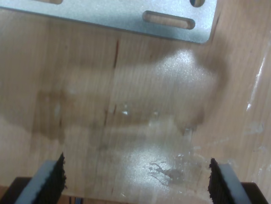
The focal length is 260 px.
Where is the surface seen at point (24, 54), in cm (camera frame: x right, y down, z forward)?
(-6.9, -2.8, 15.6)

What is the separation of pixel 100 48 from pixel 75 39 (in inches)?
0.63

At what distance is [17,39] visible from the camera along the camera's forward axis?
0.506ft

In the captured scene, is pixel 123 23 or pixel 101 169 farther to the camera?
pixel 101 169

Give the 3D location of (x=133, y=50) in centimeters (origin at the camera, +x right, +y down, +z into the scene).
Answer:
(-0.3, -3.2, 16.1)

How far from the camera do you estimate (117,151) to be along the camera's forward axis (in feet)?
0.571

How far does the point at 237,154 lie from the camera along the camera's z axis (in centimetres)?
18.2

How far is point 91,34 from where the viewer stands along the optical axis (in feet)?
0.515

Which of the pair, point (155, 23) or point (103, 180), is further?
point (103, 180)

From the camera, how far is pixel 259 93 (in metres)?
0.174

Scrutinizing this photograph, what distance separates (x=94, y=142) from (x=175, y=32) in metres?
0.088

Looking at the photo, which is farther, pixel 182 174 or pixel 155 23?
pixel 182 174

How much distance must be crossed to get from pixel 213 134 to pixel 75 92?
97mm

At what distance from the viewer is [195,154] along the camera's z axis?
7.06 inches

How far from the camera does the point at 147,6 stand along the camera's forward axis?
0.152m

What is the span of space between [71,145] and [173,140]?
68mm

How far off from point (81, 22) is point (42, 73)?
0.039 meters

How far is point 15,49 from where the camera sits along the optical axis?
15.5cm

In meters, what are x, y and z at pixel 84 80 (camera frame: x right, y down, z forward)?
(-0.034, -0.013, 0.163)

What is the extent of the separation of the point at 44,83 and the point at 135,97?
58 mm

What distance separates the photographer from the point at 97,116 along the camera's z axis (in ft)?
0.552
